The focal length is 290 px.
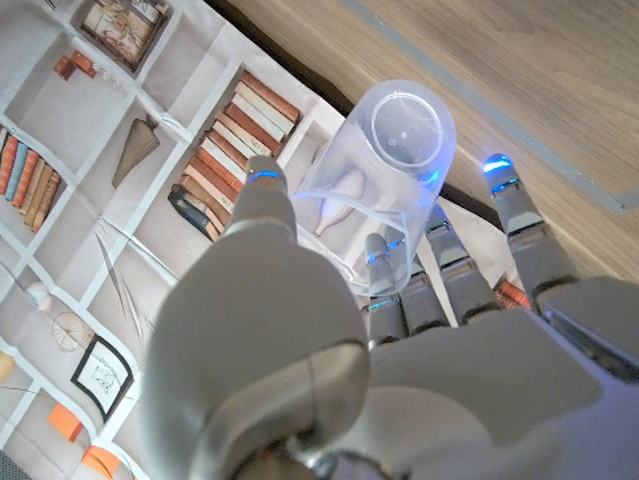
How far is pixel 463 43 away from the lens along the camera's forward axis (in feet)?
0.74

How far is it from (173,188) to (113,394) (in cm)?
35.6

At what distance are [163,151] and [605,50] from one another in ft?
1.98

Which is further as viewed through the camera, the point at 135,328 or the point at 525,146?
the point at 135,328

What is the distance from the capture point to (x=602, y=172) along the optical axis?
215mm

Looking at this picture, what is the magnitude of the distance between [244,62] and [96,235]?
39.1 centimetres

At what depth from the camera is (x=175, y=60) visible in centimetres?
57.9

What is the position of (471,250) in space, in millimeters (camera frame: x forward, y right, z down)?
(425, 234, 14)

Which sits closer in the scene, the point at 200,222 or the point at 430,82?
the point at 430,82

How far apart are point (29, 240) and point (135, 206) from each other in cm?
22.7

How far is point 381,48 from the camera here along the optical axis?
31.7 cm

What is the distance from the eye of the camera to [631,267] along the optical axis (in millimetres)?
281

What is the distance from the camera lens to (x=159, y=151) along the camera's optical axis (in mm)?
572

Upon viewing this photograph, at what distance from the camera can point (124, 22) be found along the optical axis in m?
0.61

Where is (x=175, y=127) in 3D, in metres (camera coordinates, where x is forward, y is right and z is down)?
(0.564, -0.249, -0.180)

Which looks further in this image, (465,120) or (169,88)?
(169,88)

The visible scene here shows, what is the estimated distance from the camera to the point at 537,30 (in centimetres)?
17.3

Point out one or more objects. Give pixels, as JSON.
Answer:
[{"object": "cup", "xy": [385, 174]}]
